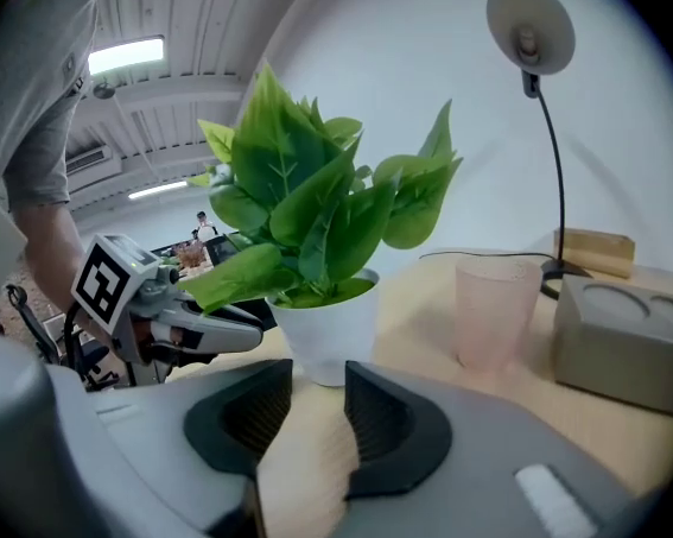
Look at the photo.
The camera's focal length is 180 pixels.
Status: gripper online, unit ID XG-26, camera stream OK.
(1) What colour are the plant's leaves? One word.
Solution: Green
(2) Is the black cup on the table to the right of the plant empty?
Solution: The cup to the right of the plant isn't black, it's a translucent pink.
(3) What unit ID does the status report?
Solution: The status reports unit ID XG-26.
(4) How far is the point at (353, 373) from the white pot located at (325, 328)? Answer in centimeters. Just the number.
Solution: 4.4
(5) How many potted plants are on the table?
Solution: There is one potted plant on the table.
